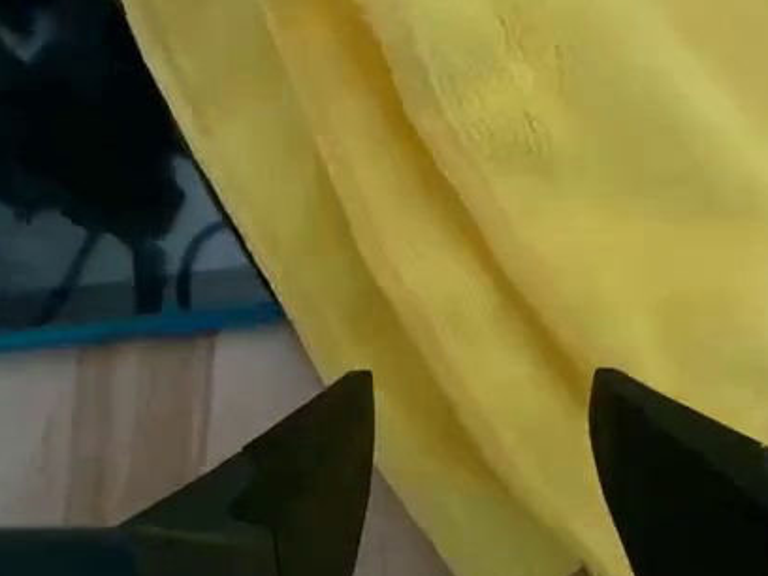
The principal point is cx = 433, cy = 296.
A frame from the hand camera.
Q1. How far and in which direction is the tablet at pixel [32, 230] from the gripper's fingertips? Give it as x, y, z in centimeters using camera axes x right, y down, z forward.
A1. [-9.4, -3.2, 1.8]

